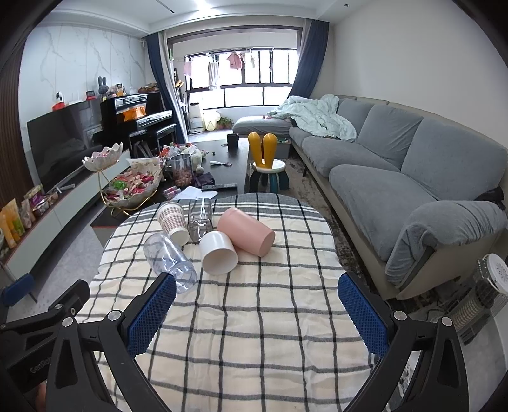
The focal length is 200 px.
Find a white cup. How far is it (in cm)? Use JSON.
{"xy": [219, 258], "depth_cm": 33.9}
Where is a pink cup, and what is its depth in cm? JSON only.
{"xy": [247, 234], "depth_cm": 37.6}
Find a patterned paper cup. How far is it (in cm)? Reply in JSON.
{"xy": [171, 219], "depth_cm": 41.1}
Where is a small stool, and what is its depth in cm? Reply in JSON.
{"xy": [262, 173], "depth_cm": 146.1}
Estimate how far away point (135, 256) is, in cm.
38.9
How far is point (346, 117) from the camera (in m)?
1.890
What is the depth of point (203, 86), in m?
3.646
